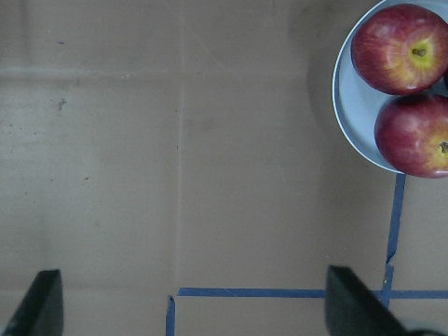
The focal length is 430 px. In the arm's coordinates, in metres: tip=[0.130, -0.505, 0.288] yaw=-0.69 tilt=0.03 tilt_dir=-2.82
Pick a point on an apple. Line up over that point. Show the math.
Apple: at (402, 47)
Spot straight below the gripper: (177, 146)
Error right in the picture ≈ 0.186 m
Error up in the picture ≈ 0.094 m
Picture right, in the arm's axes = (cos(yaw), sin(yaw)) = (cos(-0.69), sin(-0.69)) = (0.771, -0.637)
Picture up, in the arm's axes = (-sin(yaw), cos(yaw)) = (0.637, 0.771)
Move = error right × picture right + error up × picture up = 0.186 × (0.771, -0.637) + 0.094 × (0.637, 0.771) = (0.203, -0.046) m
Goal = tip + move = (0.130, -0.505) + (0.203, -0.046) = (0.333, -0.551) m
Length of the move = √(0.203² + (-0.046)²) = 0.208 m
Lined up before the move (within 0.02 m)? 0.208 ≥ 0.02, so no
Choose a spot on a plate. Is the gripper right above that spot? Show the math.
Plate: at (359, 103)
Spot straight below the gripper: (177, 146)
Error right in the picture ≈ 0.180 m
Error up in the picture ≈ 0.042 m
Picture right, in the arm's axes = (cos(yaw), sin(yaw)) = (cos(-0.69), sin(-0.69)) = (0.771, -0.637)
Picture up, in the arm's axes = (-sin(yaw), cos(yaw)) = (0.637, 0.771)
Move = error right × picture right + error up × picture up = 0.180 × (0.771, -0.637) + 0.042 × (0.637, 0.771) = (0.166, -0.082) m
Goal = tip + move = (0.130, -0.505) + (0.166, -0.082) = (0.296, -0.587) m
Length of the move = √(0.166² + (-0.082)²) = 0.185 m
Lined up (within 0.02 m)? 0.185 ≥ 0.02, so no
